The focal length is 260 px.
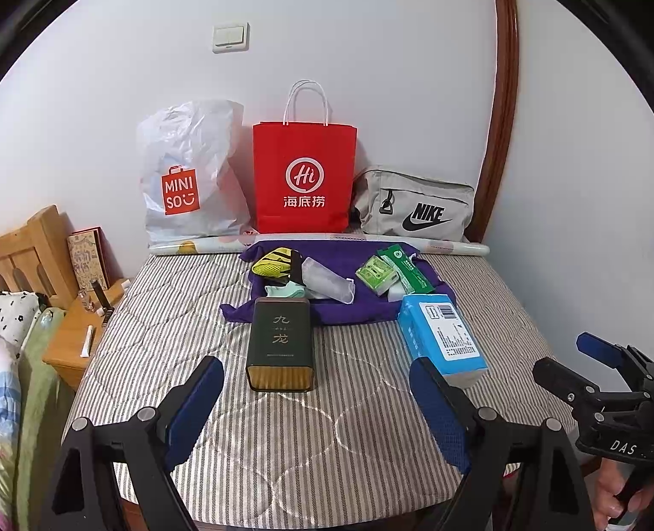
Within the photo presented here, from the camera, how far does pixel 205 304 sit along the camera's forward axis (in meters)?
0.425

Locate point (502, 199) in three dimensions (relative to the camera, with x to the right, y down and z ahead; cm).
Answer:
(57.6, -22.9, 70.8)

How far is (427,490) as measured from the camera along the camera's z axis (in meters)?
0.203

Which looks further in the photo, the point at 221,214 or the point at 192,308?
the point at 221,214

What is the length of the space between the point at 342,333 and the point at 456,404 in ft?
1.102

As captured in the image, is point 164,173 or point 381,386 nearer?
point 381,386

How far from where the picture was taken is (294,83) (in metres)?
0.532

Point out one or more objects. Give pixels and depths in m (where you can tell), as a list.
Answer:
- striped mattress (193, 334): 0.368 m
- clear pouch (328, 285)
- blue tissue pack (443, 338): 0.331 m
- dark green tin (281, 344): 0.298 m
- white Miniso bag (184, 180): 0.463 m
- red paper bag (304, 180): 0.571 m

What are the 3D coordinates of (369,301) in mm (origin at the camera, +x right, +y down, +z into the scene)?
(77, 63, 462)

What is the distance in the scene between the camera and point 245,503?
0.589 feet

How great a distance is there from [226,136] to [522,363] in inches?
28.93

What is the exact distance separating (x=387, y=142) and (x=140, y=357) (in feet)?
2.454

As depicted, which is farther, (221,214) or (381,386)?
(221,214)

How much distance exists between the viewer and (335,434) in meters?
0.266

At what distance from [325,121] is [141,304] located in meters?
0.592

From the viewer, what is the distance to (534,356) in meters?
0.380

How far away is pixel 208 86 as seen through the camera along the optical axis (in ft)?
1.603

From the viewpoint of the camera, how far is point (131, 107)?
17.90 inches
